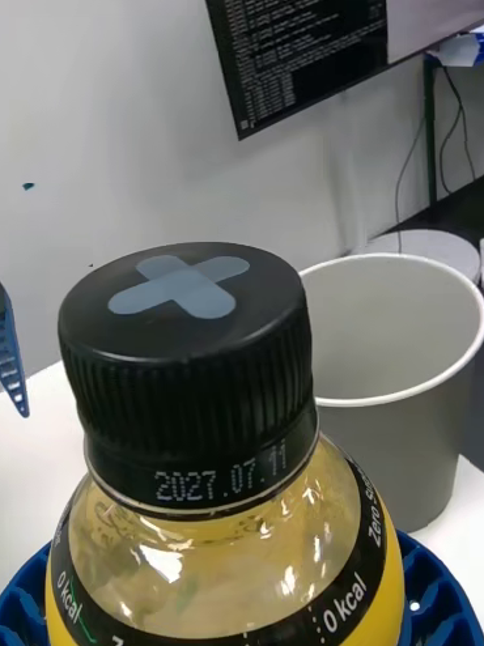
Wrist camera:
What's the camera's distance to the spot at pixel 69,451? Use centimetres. 74.4 cm
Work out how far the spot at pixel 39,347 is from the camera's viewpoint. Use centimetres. 178.8 cm
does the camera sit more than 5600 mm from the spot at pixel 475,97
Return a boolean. False
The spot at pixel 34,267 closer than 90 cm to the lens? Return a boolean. False
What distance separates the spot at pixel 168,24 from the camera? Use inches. 62.1 in
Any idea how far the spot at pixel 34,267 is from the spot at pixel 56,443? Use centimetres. 104.4 cm
